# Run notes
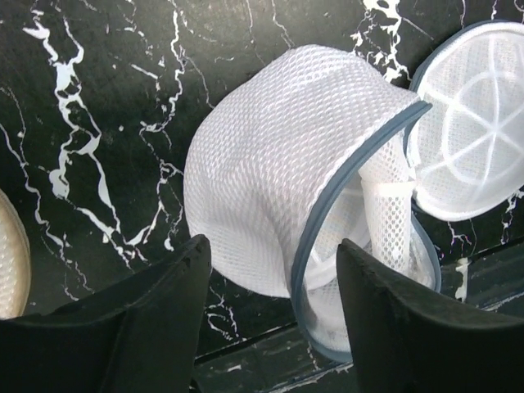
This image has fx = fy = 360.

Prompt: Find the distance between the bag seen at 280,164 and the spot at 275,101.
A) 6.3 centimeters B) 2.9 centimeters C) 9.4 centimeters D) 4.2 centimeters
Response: D

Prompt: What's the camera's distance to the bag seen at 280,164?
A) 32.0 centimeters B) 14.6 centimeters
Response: B

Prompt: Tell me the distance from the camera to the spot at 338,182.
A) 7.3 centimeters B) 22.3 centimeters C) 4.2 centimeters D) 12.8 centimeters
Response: D

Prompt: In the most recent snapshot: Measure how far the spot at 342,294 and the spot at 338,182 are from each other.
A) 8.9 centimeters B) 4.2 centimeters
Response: B

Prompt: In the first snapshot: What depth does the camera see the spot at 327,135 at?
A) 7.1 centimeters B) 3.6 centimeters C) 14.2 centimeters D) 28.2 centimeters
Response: C

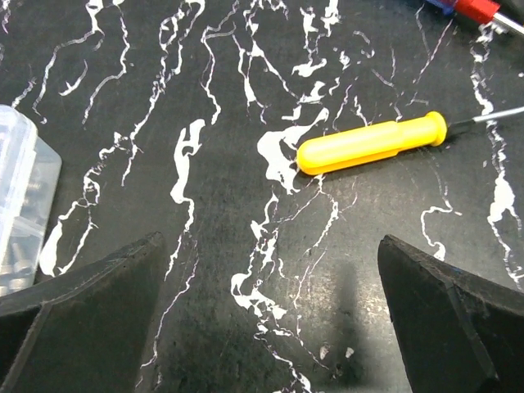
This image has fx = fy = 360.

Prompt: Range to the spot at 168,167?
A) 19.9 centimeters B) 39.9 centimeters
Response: A

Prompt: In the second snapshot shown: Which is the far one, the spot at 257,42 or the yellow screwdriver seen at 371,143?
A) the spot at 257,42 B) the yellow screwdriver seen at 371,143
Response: A

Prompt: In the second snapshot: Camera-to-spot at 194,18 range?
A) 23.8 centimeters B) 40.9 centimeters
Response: A

